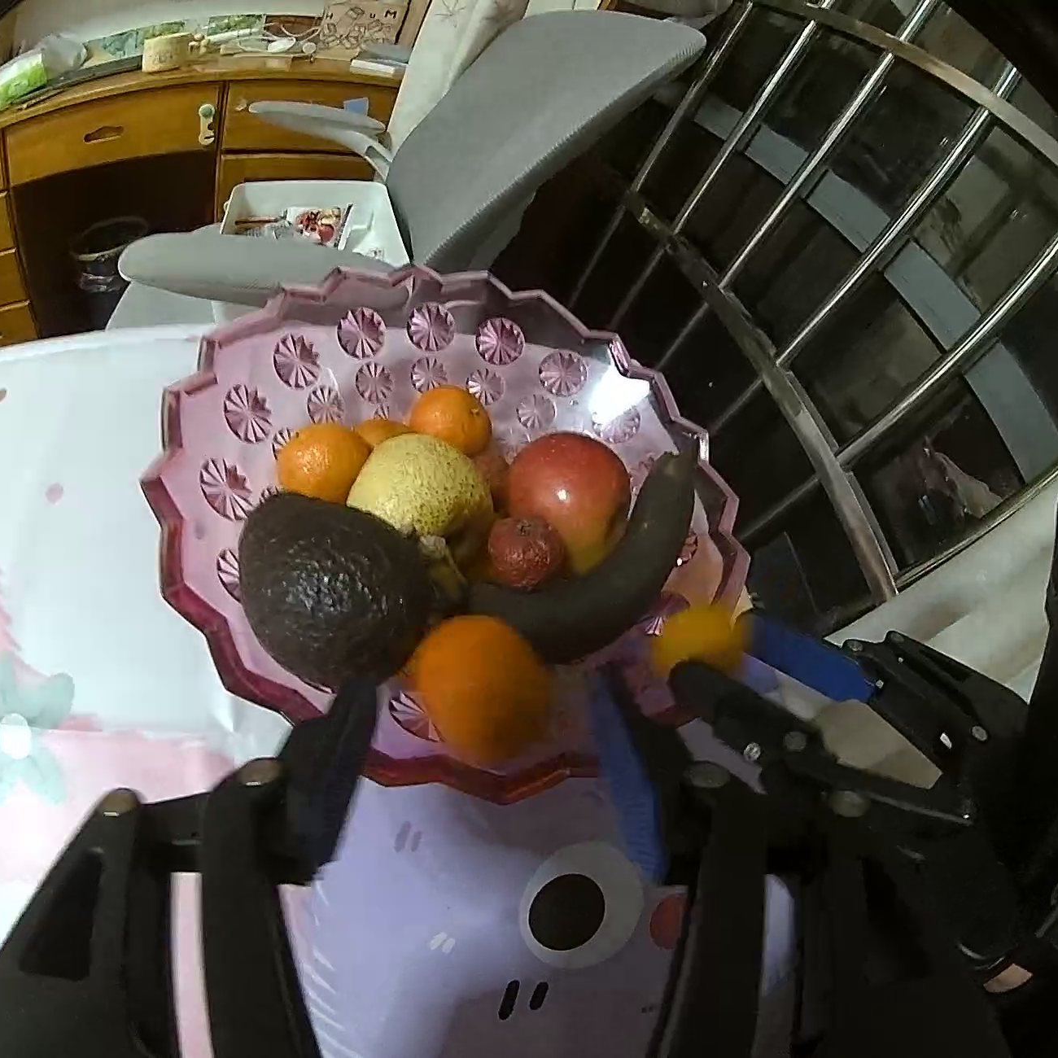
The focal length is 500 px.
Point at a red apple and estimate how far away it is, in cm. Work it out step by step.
Location: (570, 497)
Edge pixels: (520, 448), (613, 528)
Apparent size = √((613 − 520)² + (528 − 448)²) = 123 px
Physical size ≈ 5.6 cm
Depth = focal length × physical size ÷ apparent size = 500 × 5.6 ÷ 123 = 22.8 cm
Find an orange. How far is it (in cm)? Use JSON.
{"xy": [481, 688], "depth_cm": 14.6}
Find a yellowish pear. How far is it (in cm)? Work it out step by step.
Location: (420, 485)
Edge pixels: (367, 460), (486, 517)
Apparent size = √((486 − 367)² + (517 − 460)²) = 132 px
Physical size ≈ 5.1 cm
Depth = focal length × physical size ÷ apparent size = 500 × 5.1 ÷ 132 = 19.3 cm
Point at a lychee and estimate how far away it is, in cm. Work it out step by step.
Location: (526, 554)
Edge pixels: (488, 553), (565, 553)
Apparent size = 565 − 488 = 77 px
Physical size ≈ 3.1 cm
Depth = focal length × physical size ÷ apparent size = 500 × 3.1 ÷ 77 = 20.1 cm
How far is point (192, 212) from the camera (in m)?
0.97
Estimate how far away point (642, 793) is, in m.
0.08
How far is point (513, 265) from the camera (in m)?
0.73
